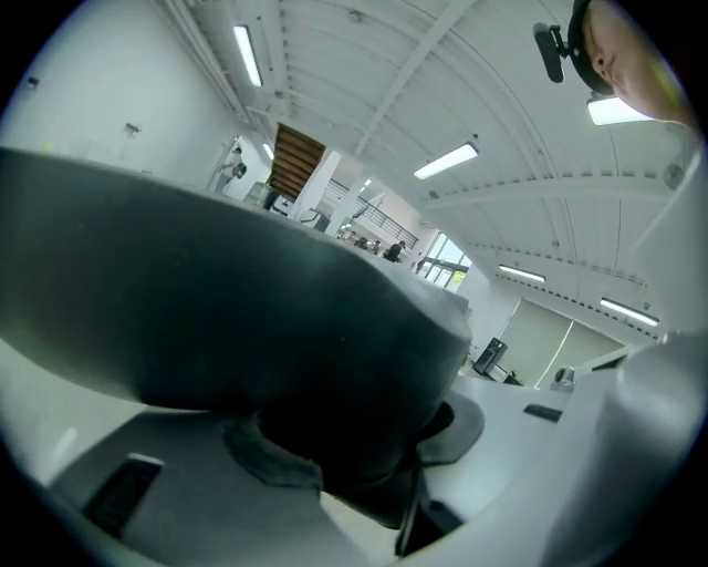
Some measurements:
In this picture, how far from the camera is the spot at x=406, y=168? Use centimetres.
287.2
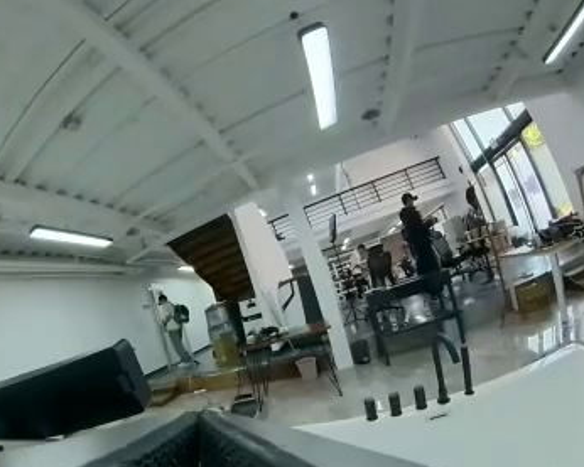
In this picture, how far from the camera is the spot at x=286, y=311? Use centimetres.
387.8
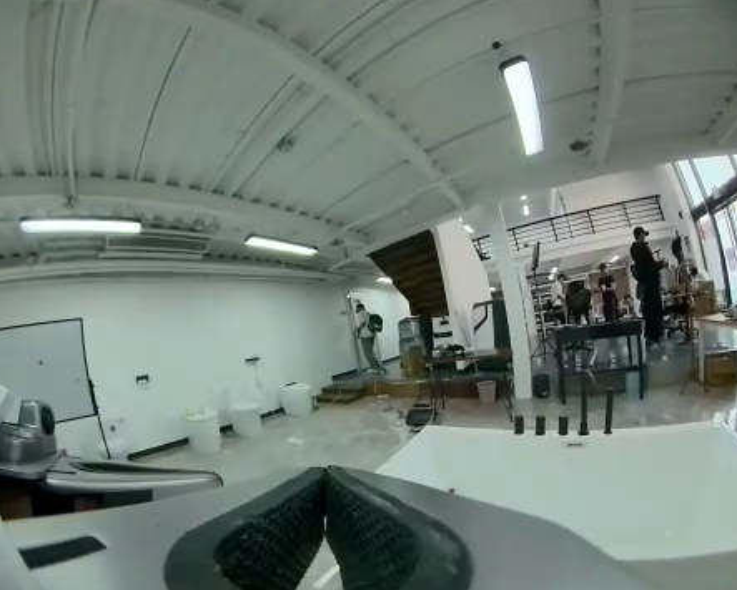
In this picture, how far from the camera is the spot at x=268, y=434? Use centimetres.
280.3
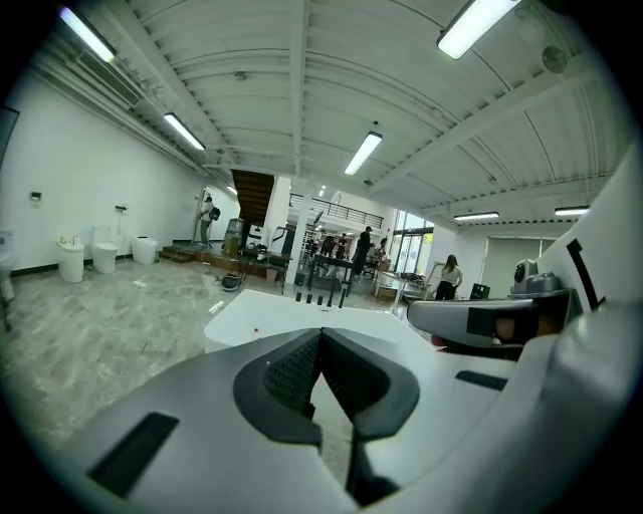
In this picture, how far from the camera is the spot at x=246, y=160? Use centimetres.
332.7
